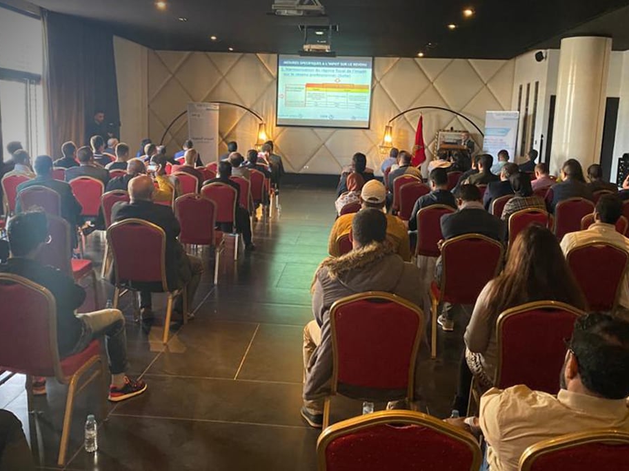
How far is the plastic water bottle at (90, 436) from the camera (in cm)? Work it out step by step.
Opposite edges: (91, 414), (91, 453)
Actual size ≈ 20.0 cm
Size in the image = 453 − 414 = 39 px
Focal length ≈ 630 px
Distance from the camera = focal length × actual size ÷ size in the image = 630 × 20.0 ÷ 39 = 323.1 cm
